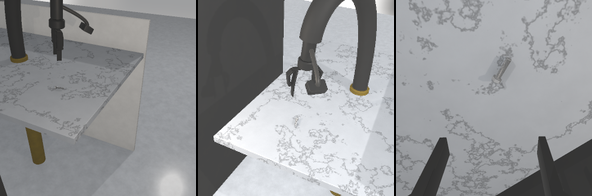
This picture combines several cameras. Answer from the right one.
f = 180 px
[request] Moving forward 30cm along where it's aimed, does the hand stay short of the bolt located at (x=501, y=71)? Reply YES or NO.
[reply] NO
